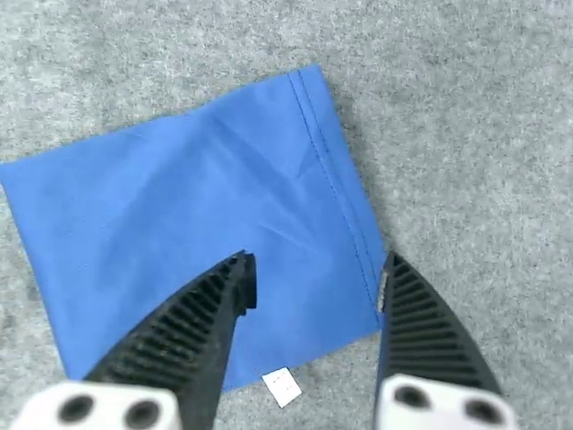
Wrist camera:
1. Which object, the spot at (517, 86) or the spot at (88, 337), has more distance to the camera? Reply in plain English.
The spot at (517, 86), by depth.
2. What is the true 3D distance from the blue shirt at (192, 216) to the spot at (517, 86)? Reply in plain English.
Around 209 millimeters, point to point.
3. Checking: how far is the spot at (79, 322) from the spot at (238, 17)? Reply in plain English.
Around 188 millimeters, point to point.
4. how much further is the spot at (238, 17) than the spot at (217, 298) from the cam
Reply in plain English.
It's 118 millimeters deeper.
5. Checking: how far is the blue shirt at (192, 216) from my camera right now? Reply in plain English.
215 millimeters from the camera.
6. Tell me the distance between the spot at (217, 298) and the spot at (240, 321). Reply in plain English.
I get 109 millimeters.
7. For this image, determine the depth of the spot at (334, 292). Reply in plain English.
Roughly 220 millimeters.
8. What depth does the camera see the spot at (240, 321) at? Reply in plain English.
218 millimeters, roughly.
